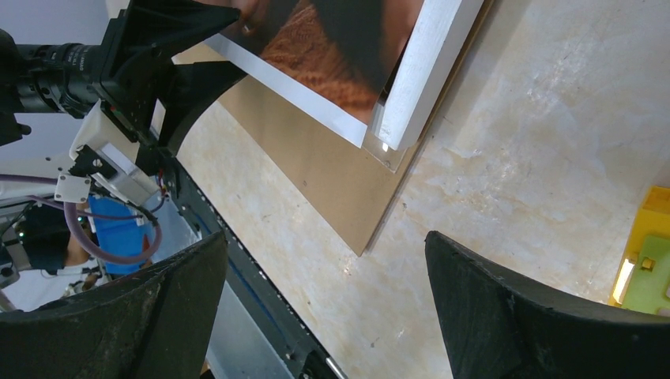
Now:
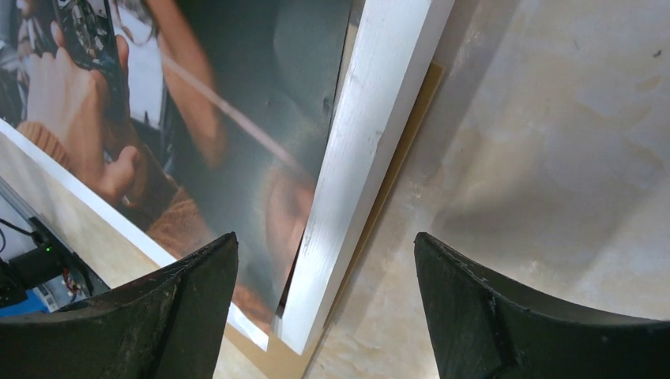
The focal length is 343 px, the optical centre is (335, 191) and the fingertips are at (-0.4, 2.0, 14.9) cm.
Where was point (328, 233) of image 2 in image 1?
out of view
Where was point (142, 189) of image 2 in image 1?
[263, 12]
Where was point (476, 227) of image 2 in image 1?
out of view
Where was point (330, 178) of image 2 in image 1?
out of view
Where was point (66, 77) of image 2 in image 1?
out of view
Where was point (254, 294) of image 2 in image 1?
[359, 84]
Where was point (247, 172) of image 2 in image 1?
out of view
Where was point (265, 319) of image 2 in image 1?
[367, 106]
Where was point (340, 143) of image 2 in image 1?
out of view
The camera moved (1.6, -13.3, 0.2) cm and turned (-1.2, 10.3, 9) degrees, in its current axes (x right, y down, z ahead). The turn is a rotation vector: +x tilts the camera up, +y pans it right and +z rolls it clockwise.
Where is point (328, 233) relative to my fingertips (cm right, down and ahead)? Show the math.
Match in image 1: out of view, so can't triangulate
Depth ≈ 15.3 cm
Right of the camera = (x - centre x) · depth / focal length = (328 - 335) · 15.3 / 343 = -0.3 cm
Down from the camera = (y - centre y) · depth / focal length = (233 - 191) · 15.3 / 343 = 1.9 cm
Offset = (right, down, depth) - fingertips = (-0.3, 1.9, 15.3) - (-0.4, 2.0, 14.9) = (0.1, -0.1, 0.4) cm
Between the fingers? yes
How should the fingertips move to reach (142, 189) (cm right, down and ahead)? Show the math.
Match in image 1: (263, 12)
Lens distortion: small
Without the rotation = (263, 12) rotated by (1.2, -10.3, -9) degrees = (164, 10)
Parallax in y = 10 - 189 = -179 px
Pixels from centre = 10 - 191 = -181 px
Depth = (focal length · move down - pixels from centre · move ahead) / parallax = (343 · (-13.3) - (-181) · 0.2) / (-179) = (-4561.9 - (-36.2)) / (-179) = -4525.7 / (-179) = 25.3 cm
Right of the camera ≈ -14.4 cm
Down from the camera ≈ -0.1 cm
Offset = (right, down, depth) - fingertips = (-14.4, -0.1, 25.3) - (-0.4, 2.0, 14.9) = (-14.0, -2.1, 10.4) cm
Between the fingers? no
